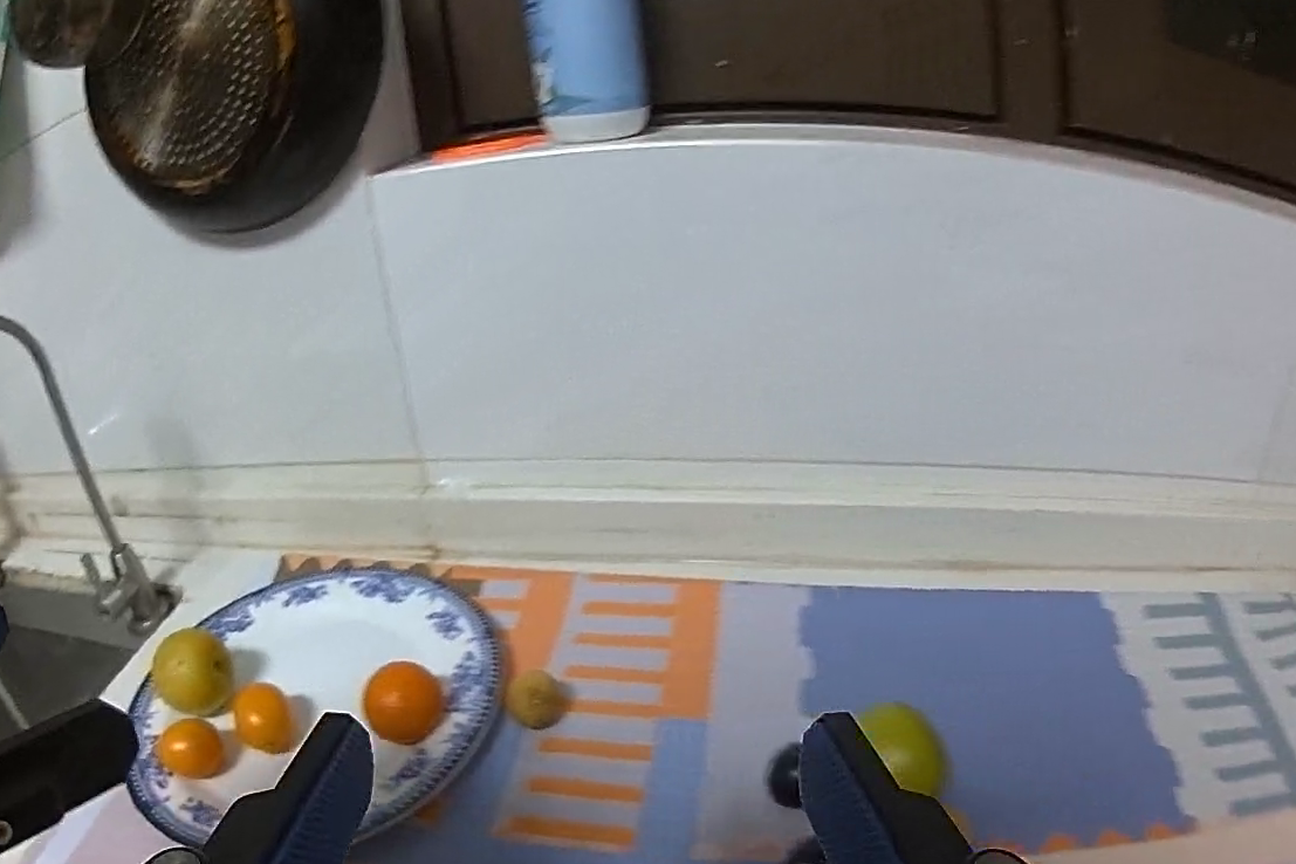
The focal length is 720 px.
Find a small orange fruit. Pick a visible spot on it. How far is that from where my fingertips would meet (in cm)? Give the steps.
Where the fingertips would meet: at (592, 724), depth: about 12.9 cm
Small orange fruit: at (402, 699), depth: about 32.2 cm
Forward = object depth - fingertip depth = 32.2 - 12.9 = 19.3 cm
Right of the fingertips: about -8.7 cm
Down from the fingertips: about 4.5 cm
Straight-line distance = sqrt(forward^2 + right^2 + down^2) = sqrt(19.3^2 + (-8.7)^2 + 4.5^2) = 21.6 cm
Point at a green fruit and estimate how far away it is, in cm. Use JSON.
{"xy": [897, 731], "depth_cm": 25.6}
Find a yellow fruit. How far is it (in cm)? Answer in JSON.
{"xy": [194, 678], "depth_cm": 33.7}
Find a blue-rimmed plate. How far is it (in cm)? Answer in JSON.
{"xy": [312, 636], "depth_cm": 40.9}
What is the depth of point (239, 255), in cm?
40.2
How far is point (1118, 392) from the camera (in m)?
0.339
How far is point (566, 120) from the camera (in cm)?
34.1
